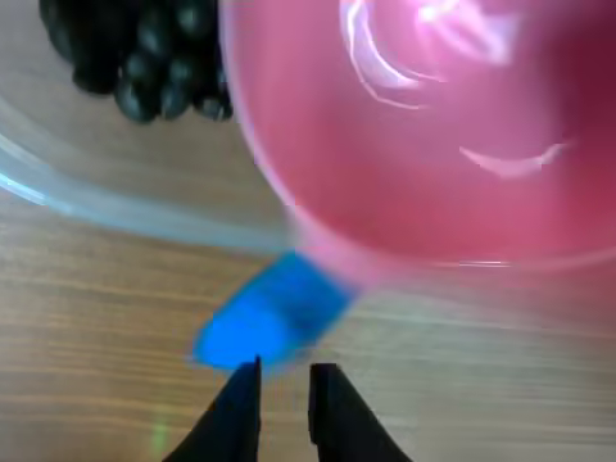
The real-world distance between the pink cup at pixel <475, 128> and the surface at <31, 168> is approximately 16 cm.
Comparing how far the surface at <144, 107> and the surface at <570, 86> are from the camera, the farther is the surface at <570, 86>.
The distance between the lens and the pink cup at pixel <475, 128> is 15 cm.
Between the surface at <583, 339> and the surface at <230, 227>, the one more in the foreground is the surface at <230, 227>.
The distance between the lens and the surface at <31, 168> is 15 cm.
